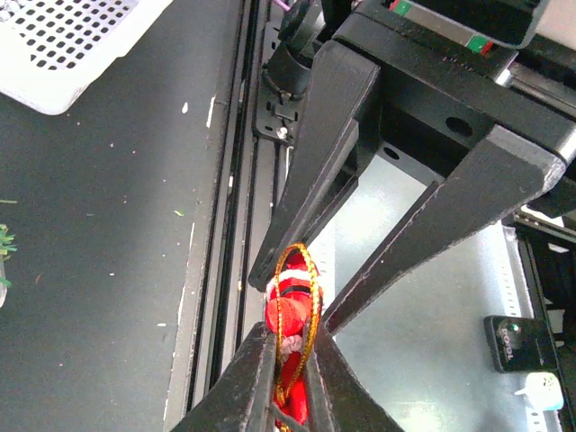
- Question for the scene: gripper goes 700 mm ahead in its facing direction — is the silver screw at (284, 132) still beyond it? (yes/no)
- no
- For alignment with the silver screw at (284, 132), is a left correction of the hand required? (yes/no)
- yes
